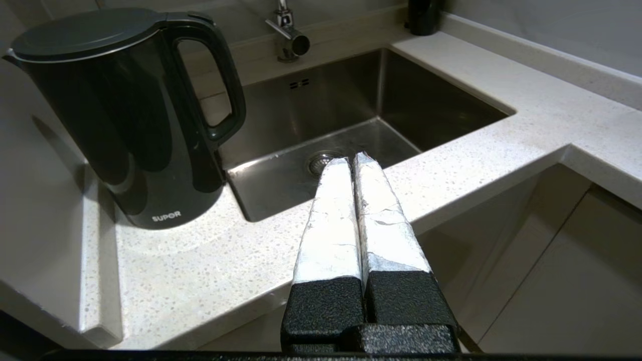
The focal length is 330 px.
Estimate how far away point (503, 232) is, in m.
0.660
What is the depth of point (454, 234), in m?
0.535
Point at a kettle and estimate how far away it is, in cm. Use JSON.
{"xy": [126, 115], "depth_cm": 31.6}
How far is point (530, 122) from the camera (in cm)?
55.2
